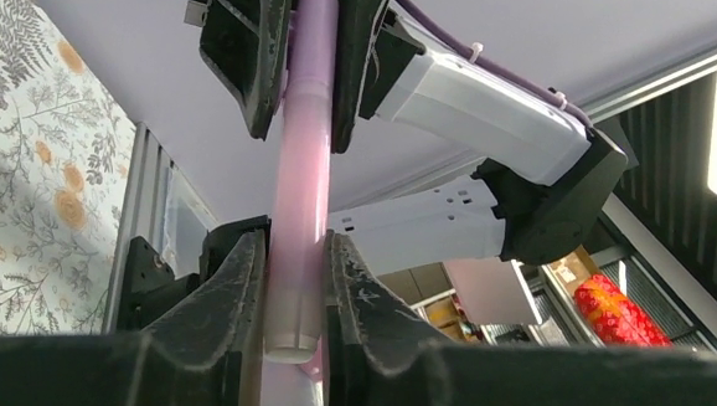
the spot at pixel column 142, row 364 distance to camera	3.7 cm
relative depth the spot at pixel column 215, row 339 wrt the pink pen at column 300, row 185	-6.5 cm
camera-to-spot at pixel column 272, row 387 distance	74.4 cm
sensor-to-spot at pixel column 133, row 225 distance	55.2 cm
